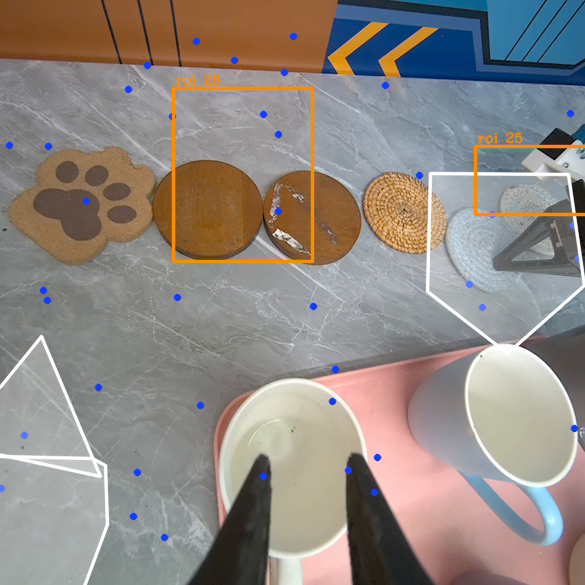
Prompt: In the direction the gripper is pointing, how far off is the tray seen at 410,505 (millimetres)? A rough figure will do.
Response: 108 millimetres

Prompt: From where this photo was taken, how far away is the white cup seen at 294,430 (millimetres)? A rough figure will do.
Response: 272 millimetres

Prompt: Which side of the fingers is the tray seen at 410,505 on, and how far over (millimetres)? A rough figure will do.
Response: right by 88 millimetres

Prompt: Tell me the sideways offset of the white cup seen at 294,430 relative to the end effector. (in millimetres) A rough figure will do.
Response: left by 11 millimetres

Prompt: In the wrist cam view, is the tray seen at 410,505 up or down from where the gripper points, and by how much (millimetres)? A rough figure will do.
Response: down by 192 millimetres

